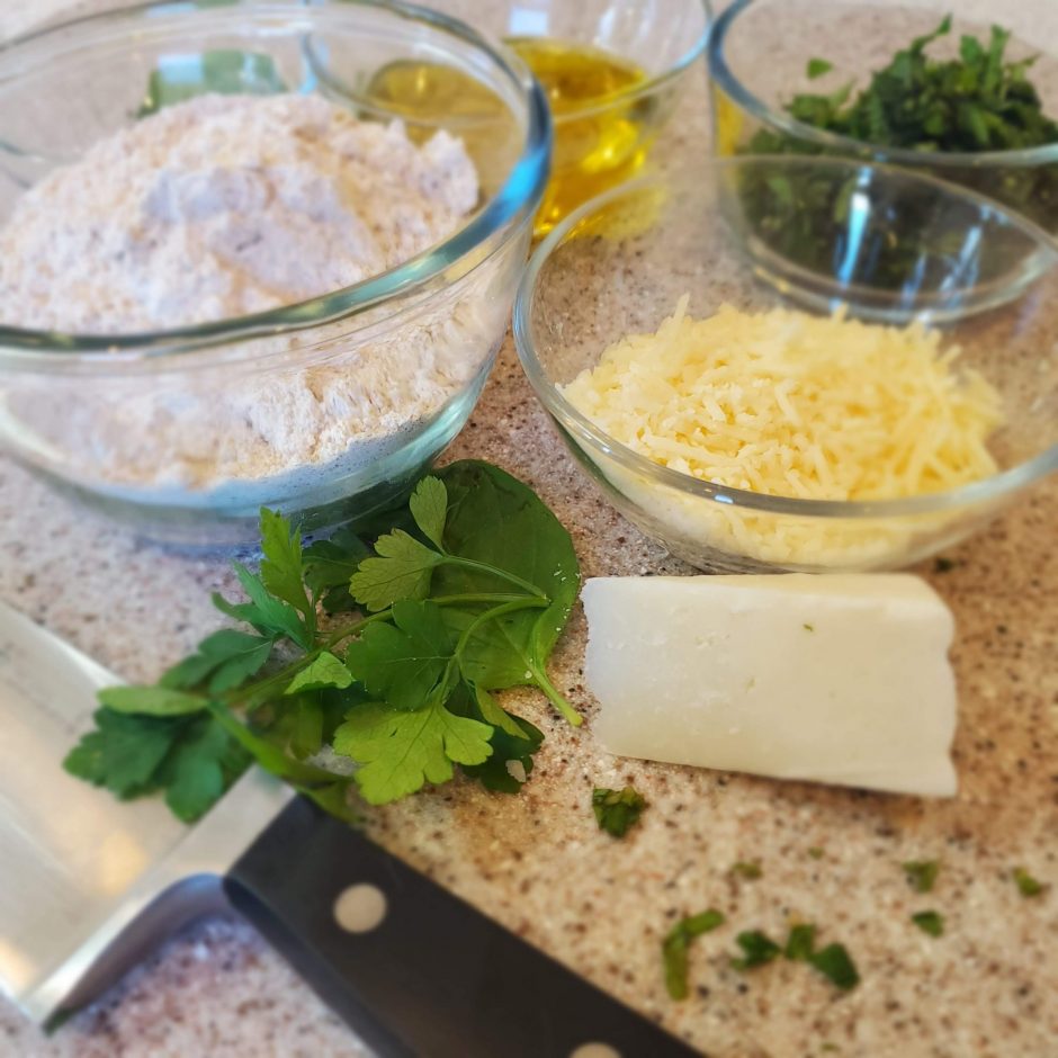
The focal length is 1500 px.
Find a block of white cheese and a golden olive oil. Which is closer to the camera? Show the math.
Block of white cheese: at (779, 675), depth: about 32.9 cm
Golden olive oil: at (571, 98), depth: about 50.5 cm
Compare the depths: 32.9 < 50.5
Closer: block of white cheese
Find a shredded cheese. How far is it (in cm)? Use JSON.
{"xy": [792, 422], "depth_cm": 36.8}
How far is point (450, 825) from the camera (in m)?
0.33
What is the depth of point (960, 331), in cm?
42.8
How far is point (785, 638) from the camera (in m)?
0.33
